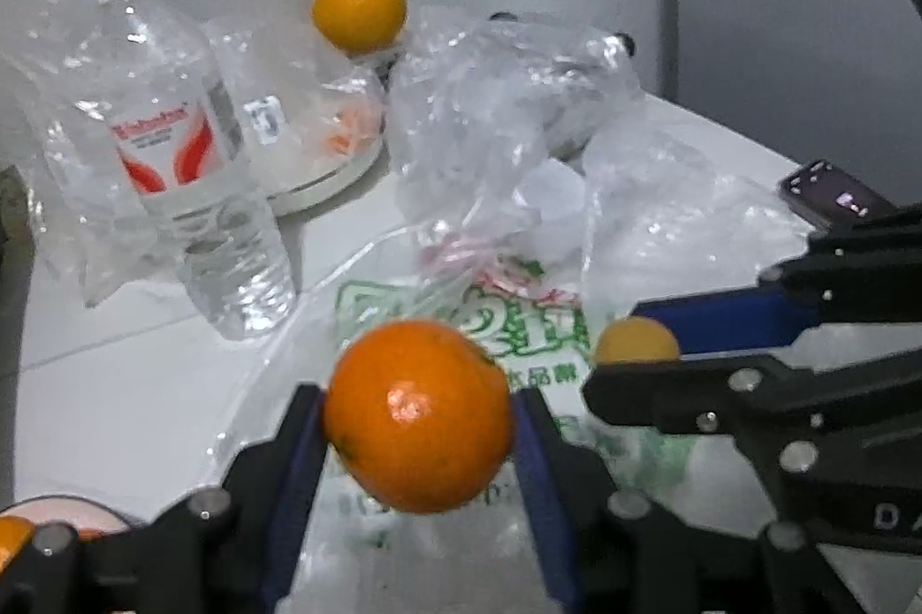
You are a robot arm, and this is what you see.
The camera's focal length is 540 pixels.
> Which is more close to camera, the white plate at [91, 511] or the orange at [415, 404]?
The orange, I think.
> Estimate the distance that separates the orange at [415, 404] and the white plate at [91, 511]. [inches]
About 7.8 inches.
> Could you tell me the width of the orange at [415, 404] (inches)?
My estimate is 1.6 inches.
